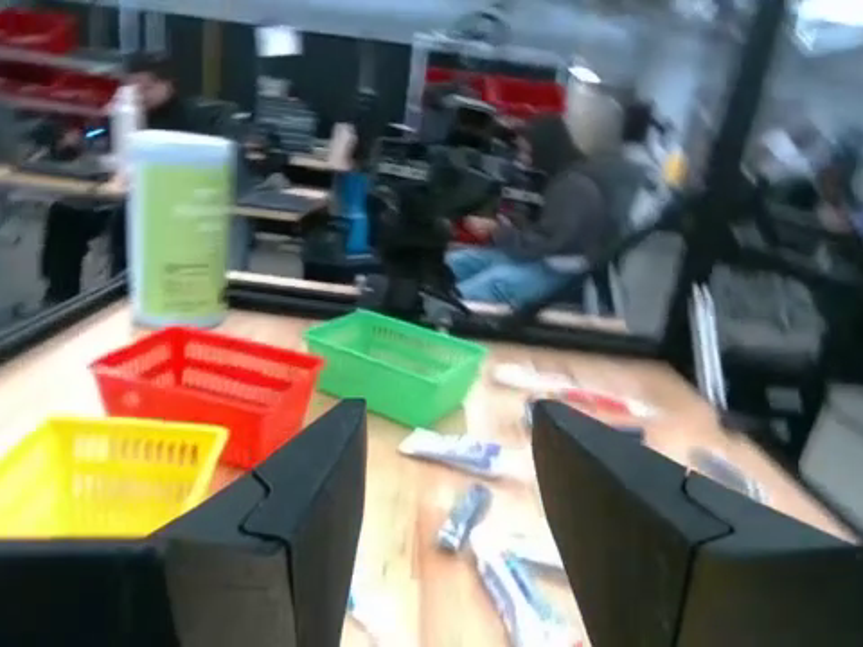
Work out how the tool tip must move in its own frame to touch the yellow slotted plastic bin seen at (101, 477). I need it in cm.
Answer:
About 19.1 centimeters to the left, 14.8 centimeters down and 20.0 centimeters forward.
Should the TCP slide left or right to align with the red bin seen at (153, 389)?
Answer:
For the red bin seen at (153, 389), it's left.
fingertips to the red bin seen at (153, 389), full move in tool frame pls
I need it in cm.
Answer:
In the gripper's own frame, the offset from the fingertips to the red bin seen at (153, 389) is 19.0 centimeters to the left, 12.9 centimeters down and 28.3 centimeters forward.
